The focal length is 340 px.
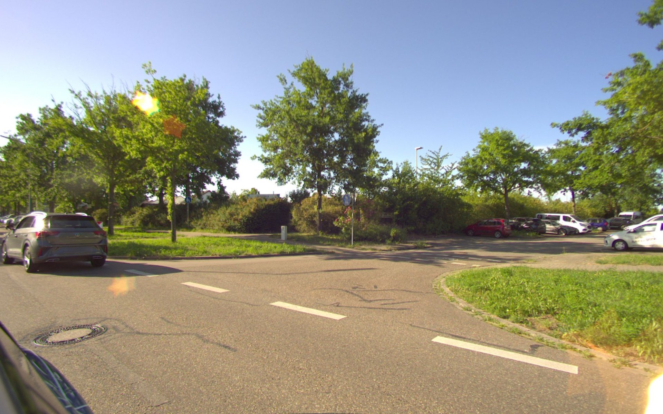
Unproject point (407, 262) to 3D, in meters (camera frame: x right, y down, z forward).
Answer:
(2.94, 1.99, 12.42)

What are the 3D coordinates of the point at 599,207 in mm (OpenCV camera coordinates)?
(40359, 256, 50968)

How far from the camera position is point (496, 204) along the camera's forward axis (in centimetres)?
3483

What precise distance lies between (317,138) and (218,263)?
9820 mm

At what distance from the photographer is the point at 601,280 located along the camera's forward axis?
26.8ft

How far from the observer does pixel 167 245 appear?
15.7 metres

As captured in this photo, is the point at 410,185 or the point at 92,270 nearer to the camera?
the point at 92,270

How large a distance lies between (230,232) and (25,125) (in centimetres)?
2611

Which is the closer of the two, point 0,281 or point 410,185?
point 0,281

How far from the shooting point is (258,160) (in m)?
23.3

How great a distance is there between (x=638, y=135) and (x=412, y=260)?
30.1 feet

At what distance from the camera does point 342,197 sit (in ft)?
71.9

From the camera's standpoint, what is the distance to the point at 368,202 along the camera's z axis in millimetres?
22108

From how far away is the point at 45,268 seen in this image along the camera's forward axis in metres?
8.15

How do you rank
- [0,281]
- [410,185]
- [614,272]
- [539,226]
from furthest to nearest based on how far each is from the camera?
[539,226] → [410,185] → [614,272] → [0,281]

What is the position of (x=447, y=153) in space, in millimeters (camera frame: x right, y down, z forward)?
(10396, -4337, 29486)

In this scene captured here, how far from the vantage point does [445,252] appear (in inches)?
673

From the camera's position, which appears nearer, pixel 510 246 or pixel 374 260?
pixel 374 260

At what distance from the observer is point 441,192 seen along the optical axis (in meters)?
30.1

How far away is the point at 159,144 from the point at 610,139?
58.2ft

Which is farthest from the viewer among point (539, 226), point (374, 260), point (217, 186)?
point (217, 186)

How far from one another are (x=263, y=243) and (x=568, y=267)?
42.5 feet

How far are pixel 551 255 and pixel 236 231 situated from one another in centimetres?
2001
